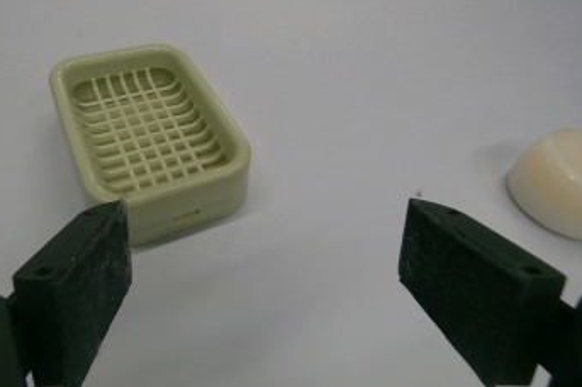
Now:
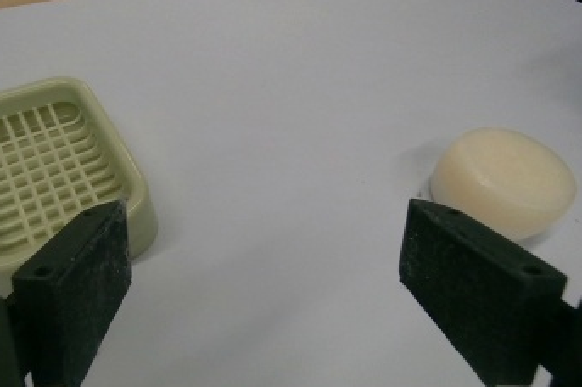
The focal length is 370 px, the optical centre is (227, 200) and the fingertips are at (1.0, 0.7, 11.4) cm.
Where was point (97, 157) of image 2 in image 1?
[194, 120]
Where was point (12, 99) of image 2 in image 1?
[115, 60]
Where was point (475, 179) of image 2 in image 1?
[565, 174]
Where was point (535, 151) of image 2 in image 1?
out of view
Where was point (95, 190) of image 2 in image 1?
[193, 150]
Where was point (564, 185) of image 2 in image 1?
out of view
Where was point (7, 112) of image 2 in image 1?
[110, 72]
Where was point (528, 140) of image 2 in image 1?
out of view
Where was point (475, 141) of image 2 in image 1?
[564, 140]
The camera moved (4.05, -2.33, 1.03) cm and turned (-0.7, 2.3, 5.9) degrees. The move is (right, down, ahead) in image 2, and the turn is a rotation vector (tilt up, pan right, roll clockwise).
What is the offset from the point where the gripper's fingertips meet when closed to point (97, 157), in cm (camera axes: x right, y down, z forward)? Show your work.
Same point in image 1: (194, 120)
Lens distortion: small
With the camera's turn undone = (194, 120) rotated by (0.7, -2.3, -5.9) degrees = (171, 119)
Parallax in x = 171 - 97 = 74 px
Pixels from centre = 171 - 227 = -56 px
Depth = (focal length * move right - pixels from centre * move ahead) / parallax = (370 * 4.05 - (-56) * 1.03) / 74 = (1498.5 - (-57.68)) / 74 = 1556.18 / 74 = 21.0 cm
Right of the camera = (x - centre x) * depth / focal length = (97 - 227) * 21.0 / 370 = -7.4 cm
Down from the camera = (y - centre y) * depth / focal length = (157 - 200) * 21.0 / 370 = -2.4 cm
From the fingertips = (right, down, depth) - fingertips = (-7.4, -2.4, 21.0) - (1.0, 0.7, 11.4) = (-8.4, -3.1, 9.6) cm
Would the fingertips close on that exact spot? no
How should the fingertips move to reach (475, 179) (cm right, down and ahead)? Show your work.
Same point in image 1: (565, 174)
Lens distortion: small
With the camera's turn undone = (565, 174) rotated by (0.7, -2.3, -5.9) degrees = (535, 138)
Parallax in x = 535 - 475 = 60 px
Pixels from centre = 535 - 227 = 308 px
Depth = (focal length * move right - pixels from centre * move ahead) / parallax = (370 * 4.05 - 308 * 1.03) / 60 = (1498.5 - 317.24) / 60 = 1181.26 / 60 = 19.7 cm
Right of the camera = (x - centre x) * depth / focal length = (475 - 227) * 19.7 / 370 = 13.2 cm
Down from the camera = (y - centre y) * depth / focal length = (179 - 200) * 19.7 / 370 = -1.1 cm
From the fingertips = (right, down, depth) - fingertips = (13.2, -1.1, 19.7) - (1.0, 0.7, 11.4) = (12.2, -1.8, 8.3) cm
Would the fingertips close on that exact spot? no
